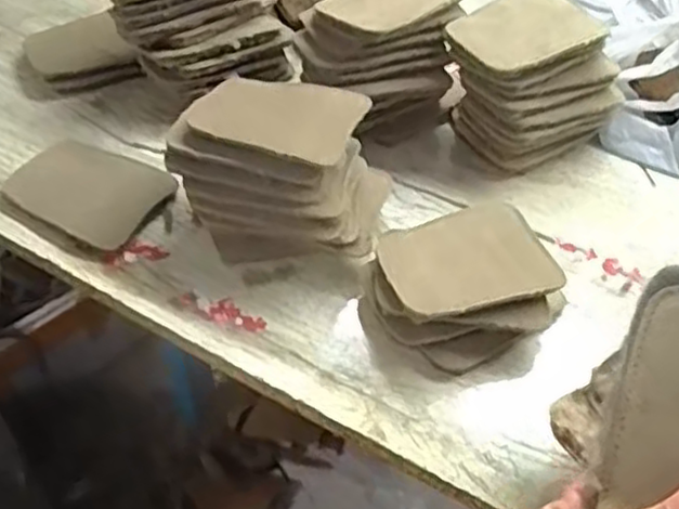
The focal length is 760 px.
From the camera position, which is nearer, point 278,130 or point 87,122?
point 278,130

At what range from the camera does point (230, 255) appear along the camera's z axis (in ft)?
1.818

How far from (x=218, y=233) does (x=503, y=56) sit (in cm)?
24.8

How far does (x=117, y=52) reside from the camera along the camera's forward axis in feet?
2.294

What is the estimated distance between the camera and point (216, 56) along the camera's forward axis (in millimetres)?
639

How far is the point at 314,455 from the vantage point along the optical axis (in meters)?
1.055

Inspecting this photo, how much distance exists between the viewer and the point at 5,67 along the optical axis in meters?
0.725

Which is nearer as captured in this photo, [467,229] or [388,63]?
[467,229]

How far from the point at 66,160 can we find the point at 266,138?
20.5 centimetres

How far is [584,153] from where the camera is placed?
25.95 inches

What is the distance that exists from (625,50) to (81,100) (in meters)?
0.493

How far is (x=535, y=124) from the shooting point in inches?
23.39

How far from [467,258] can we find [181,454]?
2.026 ft

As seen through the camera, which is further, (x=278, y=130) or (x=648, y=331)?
(x=278, y=130)

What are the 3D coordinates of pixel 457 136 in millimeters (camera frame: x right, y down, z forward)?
(105, -105, 668)

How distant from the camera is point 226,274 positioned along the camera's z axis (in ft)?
1.837

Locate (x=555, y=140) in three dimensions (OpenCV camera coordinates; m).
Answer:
(0.181, -0.096, 0.626)

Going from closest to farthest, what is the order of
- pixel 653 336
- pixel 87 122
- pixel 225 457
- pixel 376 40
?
pixel 653 336, pixel 376 40, pixel 87 122, pixel 225 457

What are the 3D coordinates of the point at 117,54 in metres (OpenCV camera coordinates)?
(-0.206, -0.187, 0.699)

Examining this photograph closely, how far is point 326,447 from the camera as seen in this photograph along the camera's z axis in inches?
41.77

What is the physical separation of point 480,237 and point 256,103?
183mm

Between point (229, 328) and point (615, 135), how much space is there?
0.379 m

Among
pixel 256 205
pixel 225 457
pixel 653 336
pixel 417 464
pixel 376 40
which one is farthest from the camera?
pixel 225 457
